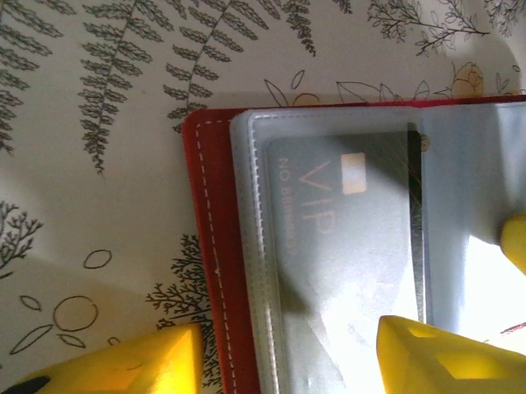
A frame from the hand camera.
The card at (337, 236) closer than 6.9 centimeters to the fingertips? Yes.
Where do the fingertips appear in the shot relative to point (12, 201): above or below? Below.
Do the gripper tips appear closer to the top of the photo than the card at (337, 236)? No.
